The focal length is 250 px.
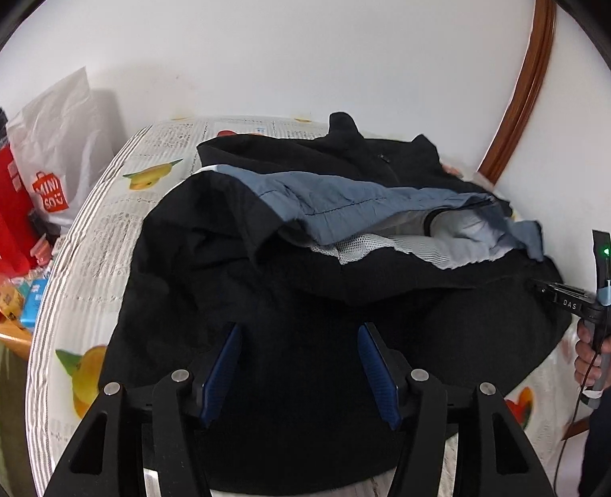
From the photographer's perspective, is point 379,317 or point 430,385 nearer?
point 430,385

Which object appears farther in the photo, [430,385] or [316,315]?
[316,315]

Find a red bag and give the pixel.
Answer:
[4, 211]

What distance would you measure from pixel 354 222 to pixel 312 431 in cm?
13.0

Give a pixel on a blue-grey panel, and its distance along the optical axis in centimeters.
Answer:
[344,199], 16.6 centimeters

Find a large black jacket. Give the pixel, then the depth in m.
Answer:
[312, 307], 0.143 m

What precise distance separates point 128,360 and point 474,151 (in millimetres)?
866

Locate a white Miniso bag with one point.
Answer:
(60, 163)

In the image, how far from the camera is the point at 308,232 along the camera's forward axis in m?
0.151

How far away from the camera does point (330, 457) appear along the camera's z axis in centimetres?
9.2

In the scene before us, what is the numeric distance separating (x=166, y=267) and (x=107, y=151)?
43.5 cm

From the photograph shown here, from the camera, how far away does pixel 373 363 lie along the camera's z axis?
0.299ft

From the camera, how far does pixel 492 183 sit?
61.1 centimetres

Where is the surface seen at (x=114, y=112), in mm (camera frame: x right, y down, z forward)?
(-383, -286, 328)

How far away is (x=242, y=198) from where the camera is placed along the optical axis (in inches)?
4.90

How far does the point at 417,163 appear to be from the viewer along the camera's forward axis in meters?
0.367

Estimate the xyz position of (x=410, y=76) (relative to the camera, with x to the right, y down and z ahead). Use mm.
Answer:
(233, -385, 411)

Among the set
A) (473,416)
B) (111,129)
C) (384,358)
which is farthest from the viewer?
(111,129)

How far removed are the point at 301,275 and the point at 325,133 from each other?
385 mm

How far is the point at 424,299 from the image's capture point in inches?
6.67

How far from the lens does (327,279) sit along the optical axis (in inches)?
5.87
